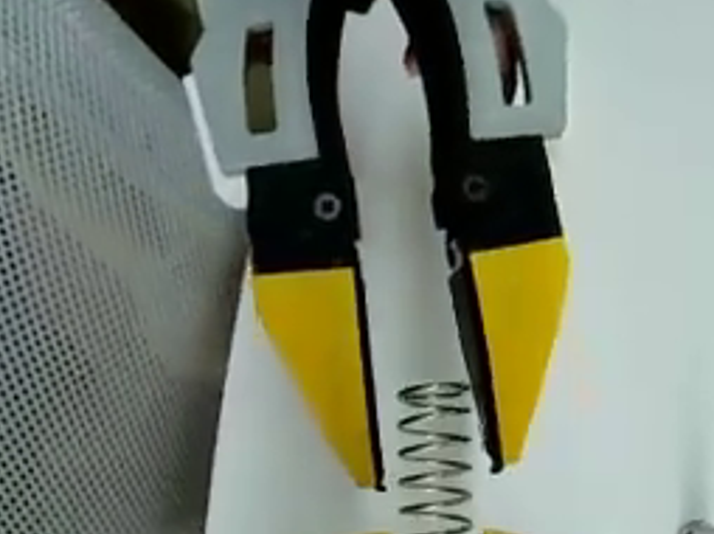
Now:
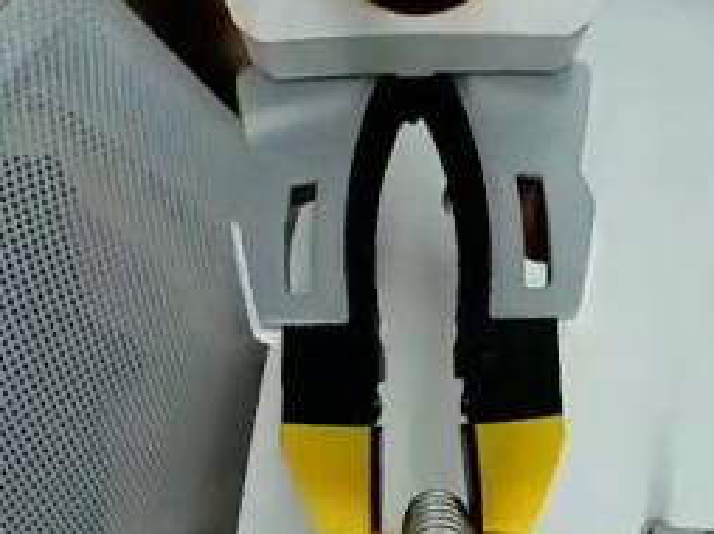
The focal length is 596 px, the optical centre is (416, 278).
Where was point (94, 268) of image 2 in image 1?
[30, 255]
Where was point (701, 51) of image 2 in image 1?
[691, 17]
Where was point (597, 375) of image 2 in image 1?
[614, 365]
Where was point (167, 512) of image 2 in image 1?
out of view
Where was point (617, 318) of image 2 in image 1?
[629, 295]
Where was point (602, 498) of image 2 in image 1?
[634, 506]
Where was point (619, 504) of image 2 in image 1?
[650, 505]
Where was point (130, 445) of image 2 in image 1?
[80, 463]
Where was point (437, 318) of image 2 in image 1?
[425, 305]
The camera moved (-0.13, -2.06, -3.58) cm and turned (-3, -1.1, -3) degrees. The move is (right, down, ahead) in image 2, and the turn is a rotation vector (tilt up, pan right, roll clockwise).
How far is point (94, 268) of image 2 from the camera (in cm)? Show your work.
In image 1: (30, 255)
Lens distortion: too large to triangulate
Depth by eye ≈ 21.7 cm
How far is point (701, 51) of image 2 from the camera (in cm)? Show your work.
In image 1: (691, 17)
Lens distortion: too large to triangulate
Depth by eye ≈ 34.9 cm
